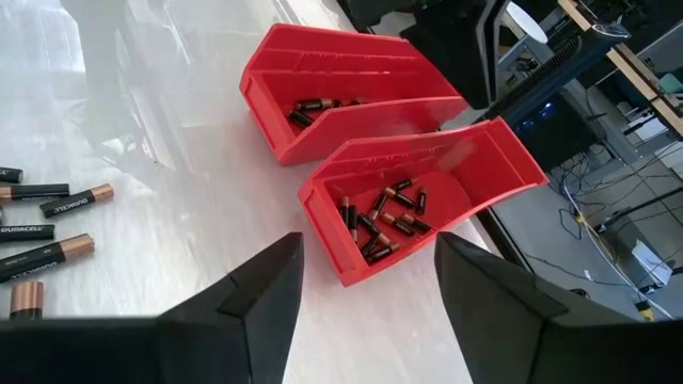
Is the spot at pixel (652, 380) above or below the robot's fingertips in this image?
Below.
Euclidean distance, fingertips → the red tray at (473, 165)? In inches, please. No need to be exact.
Around 16 inches.
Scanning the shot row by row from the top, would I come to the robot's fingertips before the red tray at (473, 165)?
No.
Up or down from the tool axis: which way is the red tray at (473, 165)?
Down.
